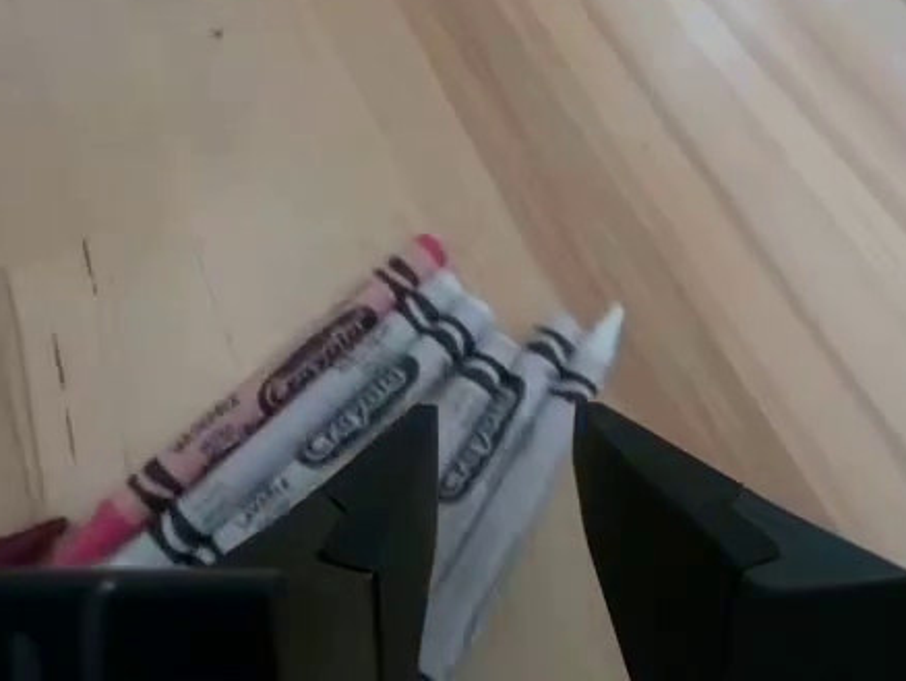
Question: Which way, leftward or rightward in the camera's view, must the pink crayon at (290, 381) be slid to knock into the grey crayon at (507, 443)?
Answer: rightward

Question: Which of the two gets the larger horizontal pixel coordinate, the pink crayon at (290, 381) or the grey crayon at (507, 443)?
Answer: the grey crayon

